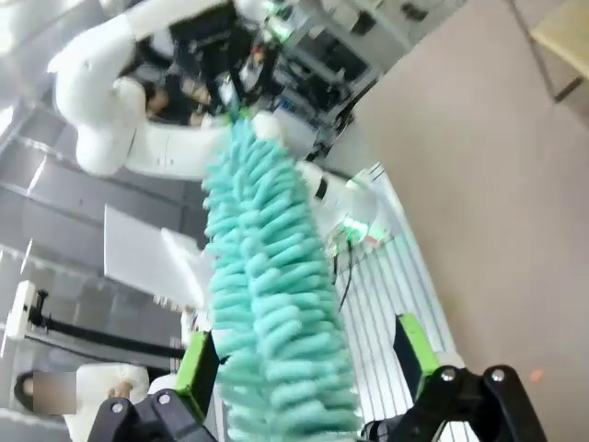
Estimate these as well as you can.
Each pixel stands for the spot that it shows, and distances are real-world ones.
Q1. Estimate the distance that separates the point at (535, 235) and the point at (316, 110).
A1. Somewhere around 82.4 inches.

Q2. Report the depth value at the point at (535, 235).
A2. The depth is 16.0 inches.

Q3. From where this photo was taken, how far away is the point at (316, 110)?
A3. 90.7 inches, roughly.

